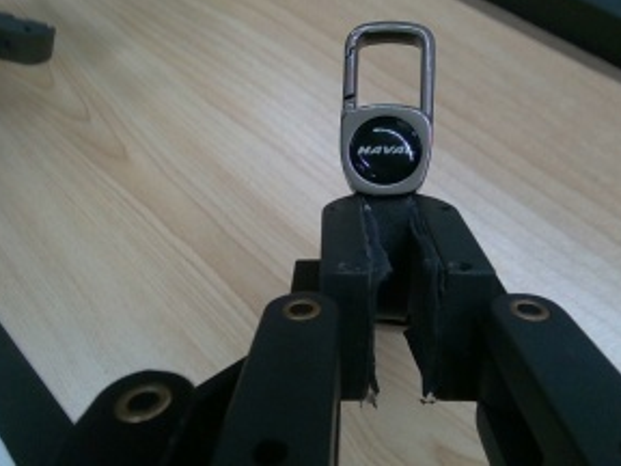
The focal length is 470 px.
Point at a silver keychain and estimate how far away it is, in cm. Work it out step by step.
Position in the image: (387, 130)
Endpoints: (384, 195), (390, 23)
Apparent size = √((390 - 384)² + (195 - 23)²) = 172 px
True size ≈ 4.4 cm
Depth = focal length × true size / apparent size = 470 × 4.4 / 172 = 12.0 cm
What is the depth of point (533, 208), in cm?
22.2
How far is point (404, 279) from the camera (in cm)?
10.4
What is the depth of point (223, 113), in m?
0.264
